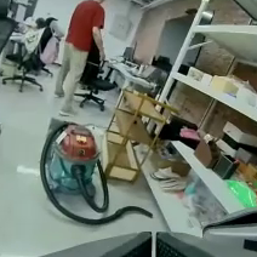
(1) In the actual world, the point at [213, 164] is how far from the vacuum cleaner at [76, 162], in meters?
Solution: 0.82
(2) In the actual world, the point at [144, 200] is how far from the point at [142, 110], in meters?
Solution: 0.75
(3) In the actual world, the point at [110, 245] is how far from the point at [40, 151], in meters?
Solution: 1.73
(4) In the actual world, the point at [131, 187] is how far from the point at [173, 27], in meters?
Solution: 2.03
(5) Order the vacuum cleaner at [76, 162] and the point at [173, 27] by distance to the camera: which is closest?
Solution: vacuum cleaner at [76, 162]
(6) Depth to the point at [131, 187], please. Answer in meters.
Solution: 1.59
